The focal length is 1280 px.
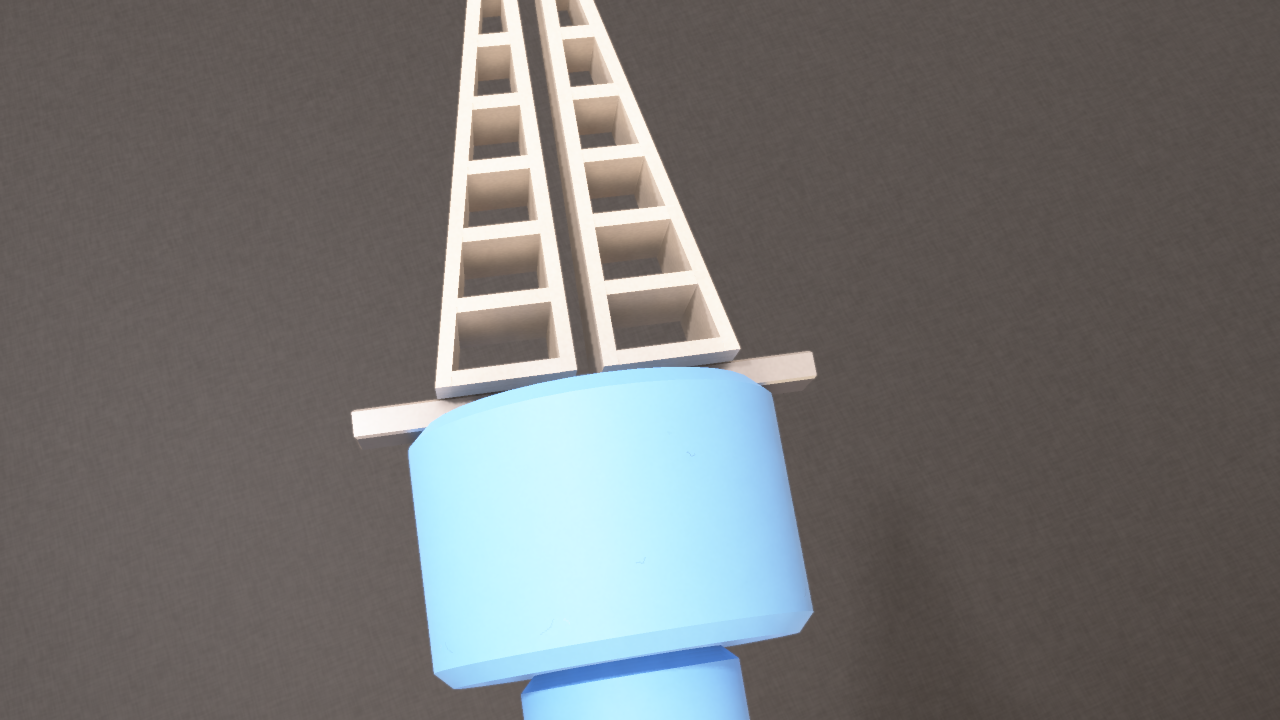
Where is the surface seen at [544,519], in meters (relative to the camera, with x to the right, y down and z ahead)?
(-0.017, 0.028, 0.224)

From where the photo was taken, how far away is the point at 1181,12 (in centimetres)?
135.0

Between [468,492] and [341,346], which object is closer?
[468,492]

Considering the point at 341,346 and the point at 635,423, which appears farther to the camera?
the point at 341,346

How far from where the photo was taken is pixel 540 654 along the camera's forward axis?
0.220 m

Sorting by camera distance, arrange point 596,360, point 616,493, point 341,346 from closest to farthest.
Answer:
point 616,493
point 596,360
point 341,346

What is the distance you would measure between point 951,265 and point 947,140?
142 millimetres

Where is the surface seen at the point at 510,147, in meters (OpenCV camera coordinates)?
(-0.130, -0.214, 1.292)

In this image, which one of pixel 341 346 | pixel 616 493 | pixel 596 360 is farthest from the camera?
pixel 341 346

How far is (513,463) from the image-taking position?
0.228m

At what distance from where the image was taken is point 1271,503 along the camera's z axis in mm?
1132

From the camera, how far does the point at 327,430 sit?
117.0 centimetres

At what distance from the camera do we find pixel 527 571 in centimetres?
22.3

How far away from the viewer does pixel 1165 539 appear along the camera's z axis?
3.675 feet

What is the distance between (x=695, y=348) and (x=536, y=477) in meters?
0.048

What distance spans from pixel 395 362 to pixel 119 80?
44.8 centimetres

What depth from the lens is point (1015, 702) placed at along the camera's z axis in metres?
1.066

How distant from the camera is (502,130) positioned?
0.283m

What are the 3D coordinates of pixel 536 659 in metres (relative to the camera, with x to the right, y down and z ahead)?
(-0.018, 0.052, 0.221)

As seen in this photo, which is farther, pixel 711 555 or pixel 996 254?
pixel 996 254

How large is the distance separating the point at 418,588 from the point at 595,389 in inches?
36.26

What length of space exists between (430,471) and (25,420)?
1.074 m

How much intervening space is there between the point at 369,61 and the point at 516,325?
1.138 meters
